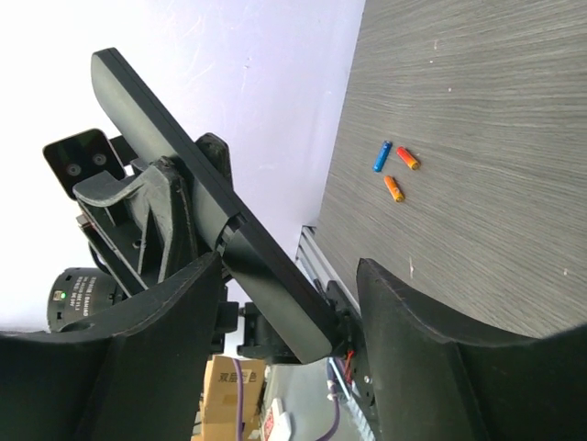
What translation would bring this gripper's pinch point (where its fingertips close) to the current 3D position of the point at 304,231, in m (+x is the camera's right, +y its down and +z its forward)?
(0.022, 0.006, 0.589)

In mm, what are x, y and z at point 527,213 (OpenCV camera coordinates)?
(168, -5, 257)

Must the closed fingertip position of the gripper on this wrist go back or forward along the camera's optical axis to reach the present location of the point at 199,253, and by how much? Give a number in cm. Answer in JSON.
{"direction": "forward", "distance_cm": 2.1}

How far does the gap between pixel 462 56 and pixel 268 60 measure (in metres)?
0.363

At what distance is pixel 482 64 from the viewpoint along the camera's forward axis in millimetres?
315

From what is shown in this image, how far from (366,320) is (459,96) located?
11.79 inches

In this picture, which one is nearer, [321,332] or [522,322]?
[321,332]

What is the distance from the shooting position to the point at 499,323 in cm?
26.9

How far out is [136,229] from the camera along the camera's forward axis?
202 mm

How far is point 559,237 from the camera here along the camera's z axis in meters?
0.232

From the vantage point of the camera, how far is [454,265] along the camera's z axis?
1.060ft

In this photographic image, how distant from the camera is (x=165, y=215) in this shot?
15.2cm

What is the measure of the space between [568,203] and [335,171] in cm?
42.2

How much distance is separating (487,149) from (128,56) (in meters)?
0.545

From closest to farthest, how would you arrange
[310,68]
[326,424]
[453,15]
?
1. [453,15]
2. [326,424]
3. [310,68]

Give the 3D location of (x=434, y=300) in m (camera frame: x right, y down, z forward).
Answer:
(0.038, 0.022, 0.097)

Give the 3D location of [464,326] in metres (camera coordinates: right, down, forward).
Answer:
(0.037, 0.023, 0.077)

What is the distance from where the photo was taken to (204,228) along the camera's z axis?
0.150 m

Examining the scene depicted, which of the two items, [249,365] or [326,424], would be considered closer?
[326,424]

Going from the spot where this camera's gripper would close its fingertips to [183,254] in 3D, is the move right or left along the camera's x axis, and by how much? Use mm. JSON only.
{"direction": "left", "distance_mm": 48}

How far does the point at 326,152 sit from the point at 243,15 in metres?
0.274

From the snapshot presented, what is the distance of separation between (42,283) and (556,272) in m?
0.788

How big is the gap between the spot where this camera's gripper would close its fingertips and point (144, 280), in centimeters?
8.3

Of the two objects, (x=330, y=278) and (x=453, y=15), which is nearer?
(x=453, y=15)

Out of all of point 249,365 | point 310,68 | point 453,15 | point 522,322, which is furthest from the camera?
point 249,365

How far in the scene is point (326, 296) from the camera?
58.3 centimetres

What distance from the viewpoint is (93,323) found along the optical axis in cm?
7.5
